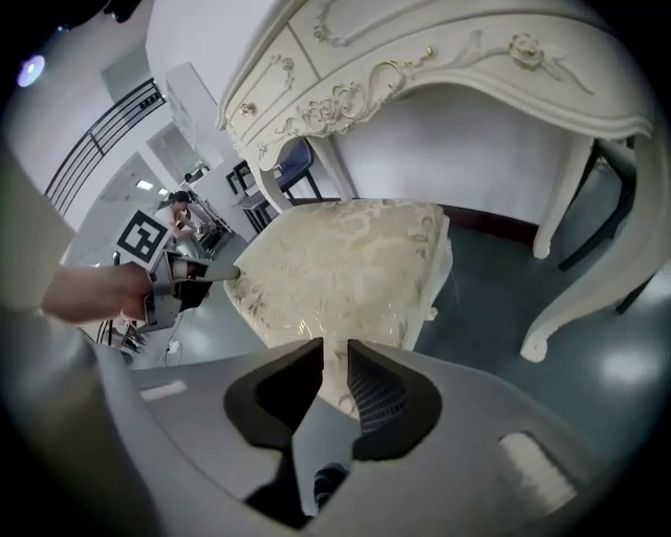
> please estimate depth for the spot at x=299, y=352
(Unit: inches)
3.4 inches
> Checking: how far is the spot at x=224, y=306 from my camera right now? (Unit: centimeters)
101.2 centimeters
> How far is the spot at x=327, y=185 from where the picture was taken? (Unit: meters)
0.951 meters
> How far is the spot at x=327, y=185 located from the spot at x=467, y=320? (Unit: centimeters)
100.1 centimeters
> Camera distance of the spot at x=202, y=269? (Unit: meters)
0.187 meters
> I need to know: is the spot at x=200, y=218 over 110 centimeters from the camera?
yes
